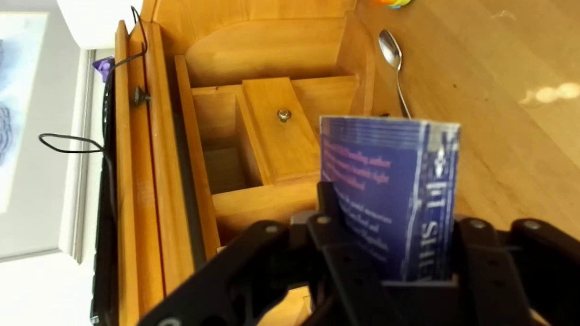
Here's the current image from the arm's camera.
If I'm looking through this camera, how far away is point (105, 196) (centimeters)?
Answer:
40.1 cm
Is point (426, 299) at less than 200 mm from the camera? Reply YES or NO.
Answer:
YES
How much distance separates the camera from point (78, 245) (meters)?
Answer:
0.609 m
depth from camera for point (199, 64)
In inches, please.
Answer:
25.3 in
